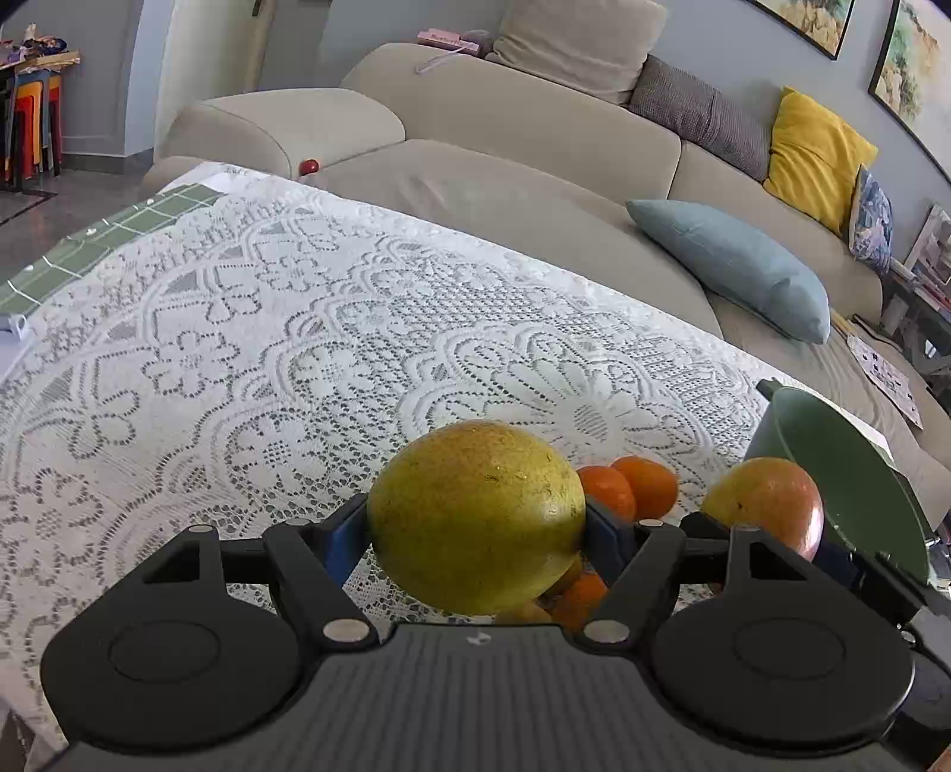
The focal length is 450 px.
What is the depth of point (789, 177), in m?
0.995
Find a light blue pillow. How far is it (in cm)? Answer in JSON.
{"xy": [734, 258], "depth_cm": 66.4}
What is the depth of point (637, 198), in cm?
107.7
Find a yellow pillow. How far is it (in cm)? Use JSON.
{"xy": [817, 154], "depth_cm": 93.2}
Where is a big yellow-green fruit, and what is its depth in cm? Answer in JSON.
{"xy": [476, 513], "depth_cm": 10.9}
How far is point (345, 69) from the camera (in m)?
1.130
